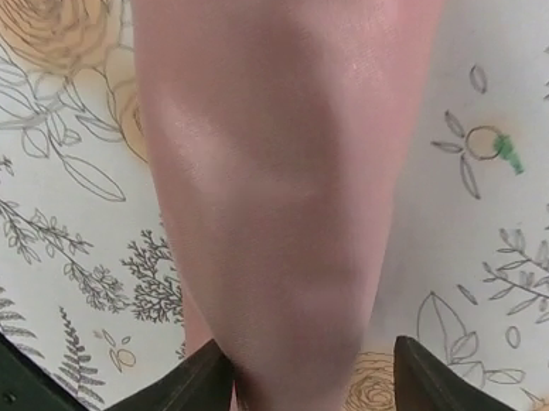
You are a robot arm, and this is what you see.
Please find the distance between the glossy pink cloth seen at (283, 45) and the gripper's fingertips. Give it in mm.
80 mm

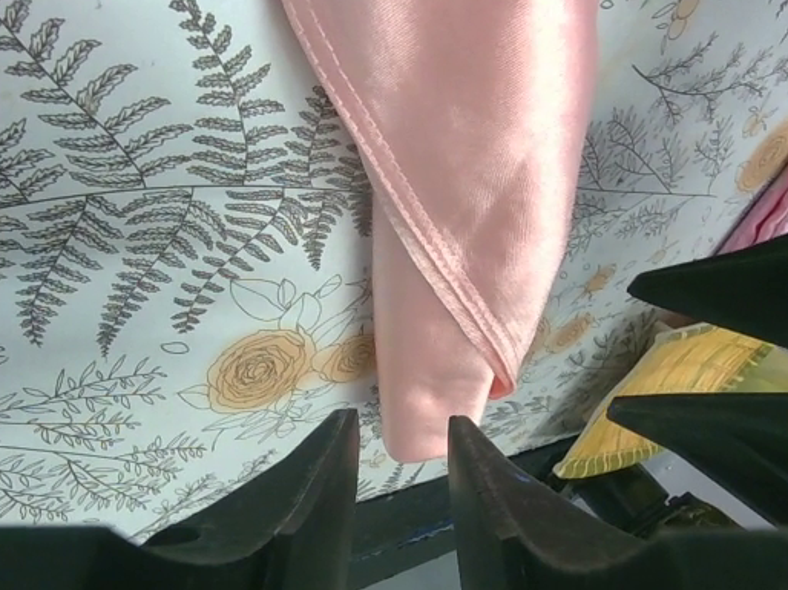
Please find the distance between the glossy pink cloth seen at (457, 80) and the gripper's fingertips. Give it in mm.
82 mm

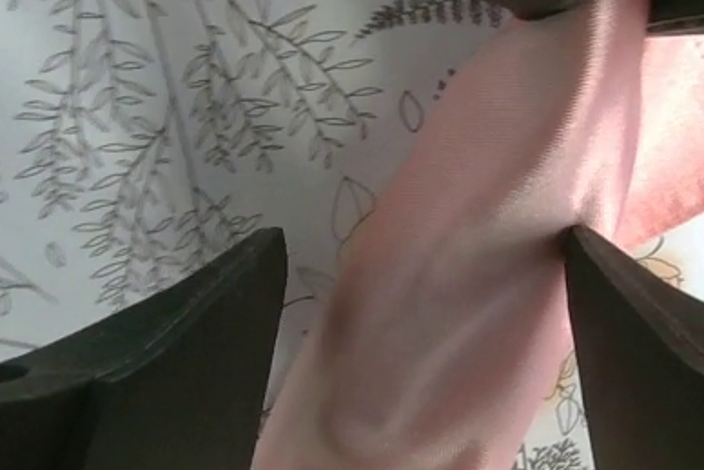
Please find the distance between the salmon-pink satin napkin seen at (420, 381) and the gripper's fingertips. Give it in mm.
31 mm

